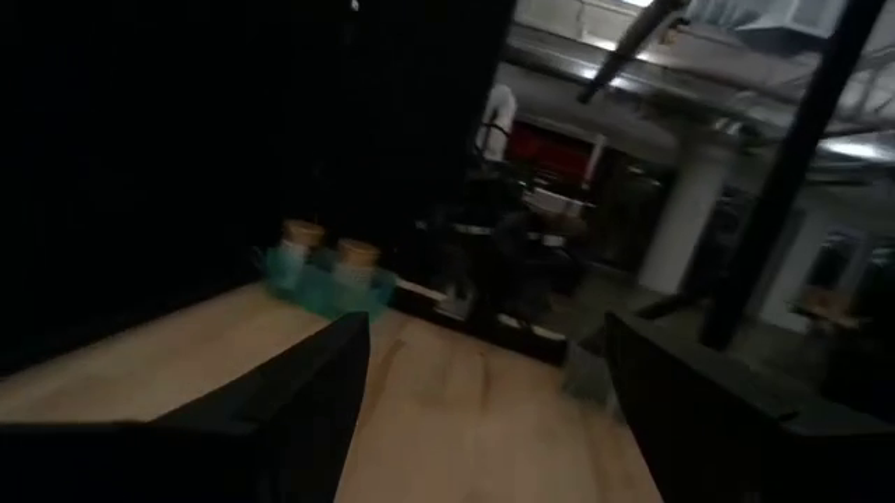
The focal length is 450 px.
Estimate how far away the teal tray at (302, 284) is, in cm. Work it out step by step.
Physical span ~ 19.5 cm
Edges: (265, 261), (387, 305)
Span in pixels = sqrt((387 - 265)**2 + (305 - 261)**2) = 130 px
Depth = focal length * physical span / span in pixels = 450 * 19.5 / 130 = 67.5 cm
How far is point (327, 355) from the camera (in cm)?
8.0
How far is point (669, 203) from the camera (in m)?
4.579
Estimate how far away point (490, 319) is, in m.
0.792
